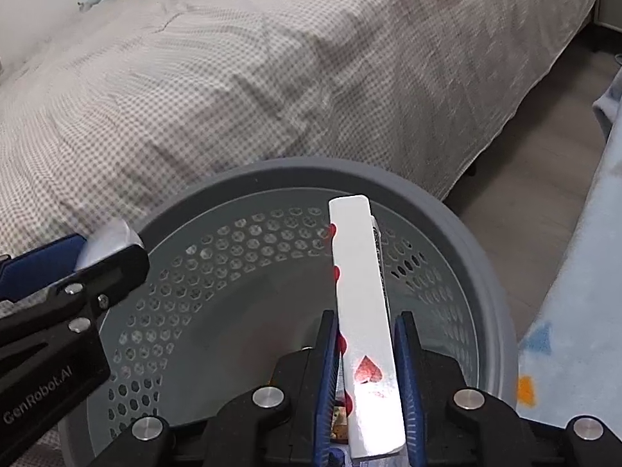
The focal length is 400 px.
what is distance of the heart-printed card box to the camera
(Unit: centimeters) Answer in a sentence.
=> The camera sees the heart-printed card box at a depth of 11.3 cm.
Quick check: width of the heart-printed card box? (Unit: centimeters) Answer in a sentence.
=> The heart-printed card box is approximately 1.4 cm in width.
